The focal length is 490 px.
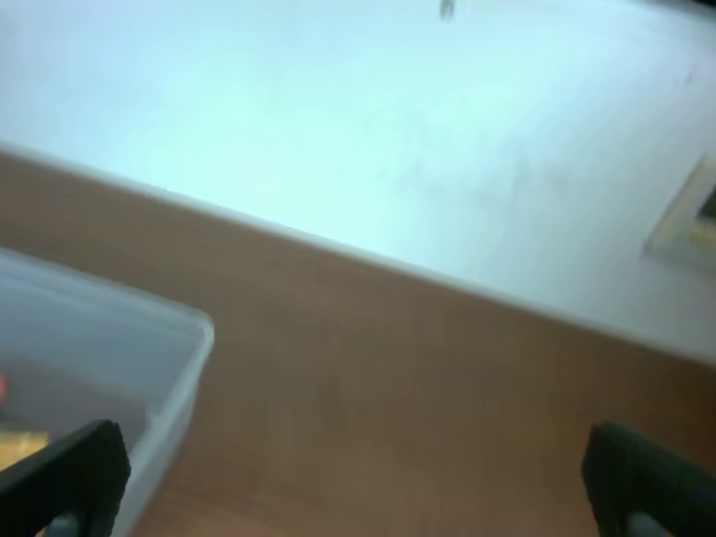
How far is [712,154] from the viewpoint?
0.569m

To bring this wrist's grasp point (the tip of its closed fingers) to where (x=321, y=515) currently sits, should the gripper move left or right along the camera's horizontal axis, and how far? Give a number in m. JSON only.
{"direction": "left", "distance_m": 0.026}

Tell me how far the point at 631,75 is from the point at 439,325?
0.361 meters

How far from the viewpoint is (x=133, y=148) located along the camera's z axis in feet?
2.202

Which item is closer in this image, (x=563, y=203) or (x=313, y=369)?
(x=313, y=369)

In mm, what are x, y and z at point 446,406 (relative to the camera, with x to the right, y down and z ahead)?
(90, 140, 493)

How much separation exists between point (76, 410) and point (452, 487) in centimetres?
31.5

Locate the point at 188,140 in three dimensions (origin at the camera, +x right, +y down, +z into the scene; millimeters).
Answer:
(-231, -174, 655)

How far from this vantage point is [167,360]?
37.9 cm

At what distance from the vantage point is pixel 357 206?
66.9 cm

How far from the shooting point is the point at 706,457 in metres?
0.533

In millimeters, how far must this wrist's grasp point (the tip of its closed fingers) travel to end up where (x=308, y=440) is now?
342

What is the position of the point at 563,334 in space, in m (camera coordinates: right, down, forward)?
(0.281, 0.091, 0.664)

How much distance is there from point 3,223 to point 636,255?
78.8 cm

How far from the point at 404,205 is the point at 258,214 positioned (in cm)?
21.0

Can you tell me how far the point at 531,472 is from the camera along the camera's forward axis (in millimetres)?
450

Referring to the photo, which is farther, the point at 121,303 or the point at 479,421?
the point at 479,421

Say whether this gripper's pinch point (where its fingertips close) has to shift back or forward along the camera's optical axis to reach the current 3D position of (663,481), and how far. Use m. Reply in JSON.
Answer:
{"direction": "back", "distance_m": 0.023}

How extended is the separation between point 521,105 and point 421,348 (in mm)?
311

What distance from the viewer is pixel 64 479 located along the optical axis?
7.6 centimetres

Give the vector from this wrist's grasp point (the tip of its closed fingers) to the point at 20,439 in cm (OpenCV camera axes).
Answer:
(-21.9, 7.7, 21.6)

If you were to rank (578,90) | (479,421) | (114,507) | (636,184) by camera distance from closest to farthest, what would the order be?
(114,507) → (479,421) → (578,90) → (636,184)

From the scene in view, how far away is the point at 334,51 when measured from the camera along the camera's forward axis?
0.573 metres

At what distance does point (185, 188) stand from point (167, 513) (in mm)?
470

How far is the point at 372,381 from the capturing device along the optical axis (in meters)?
0.495

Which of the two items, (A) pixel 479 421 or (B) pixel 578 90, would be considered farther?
(B) pixel 578 90

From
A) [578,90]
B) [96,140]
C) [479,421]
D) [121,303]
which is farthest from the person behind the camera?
[96,140]
